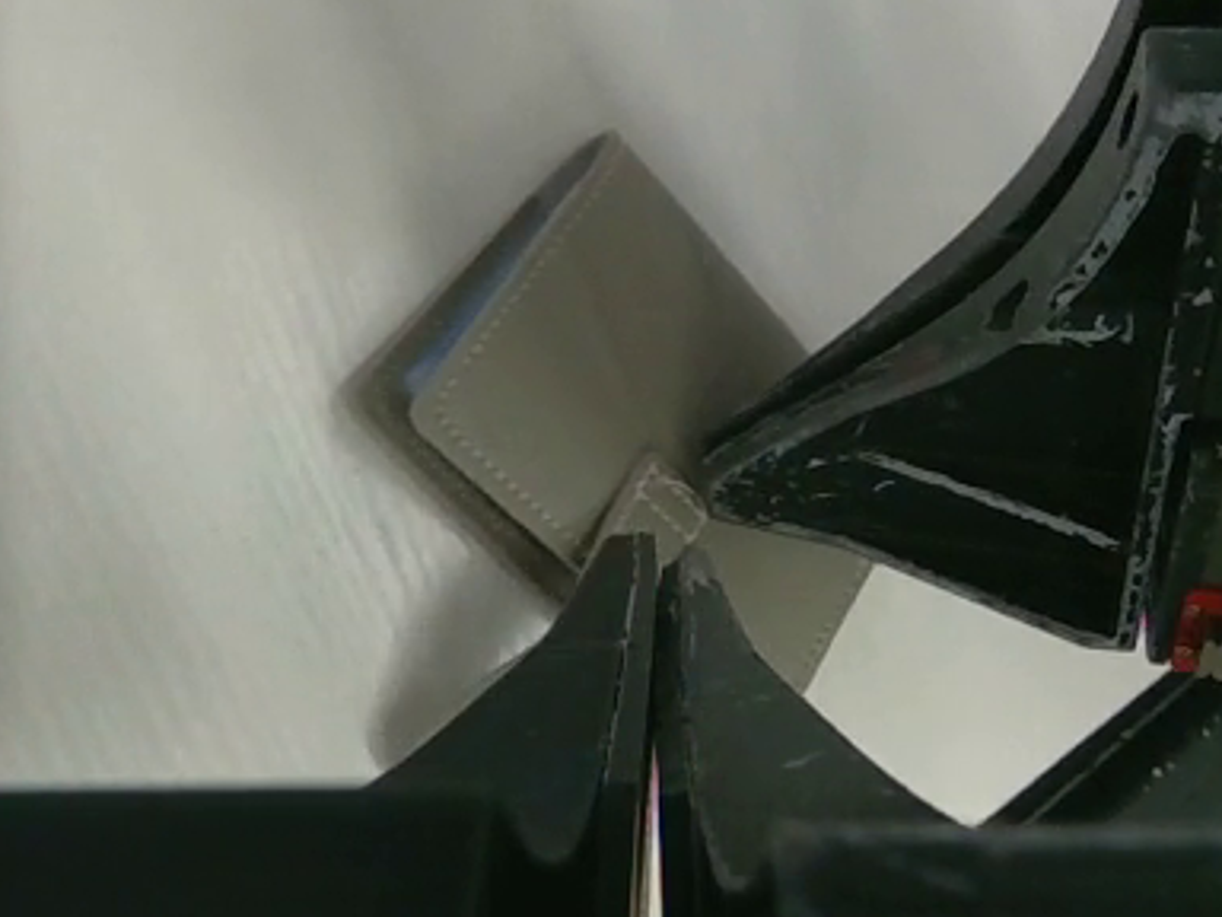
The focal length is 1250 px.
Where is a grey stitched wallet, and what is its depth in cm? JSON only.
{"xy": [552, 393], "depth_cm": 23.2}
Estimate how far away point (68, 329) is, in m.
0.20
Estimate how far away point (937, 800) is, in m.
0.30
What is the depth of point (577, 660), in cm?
10.4
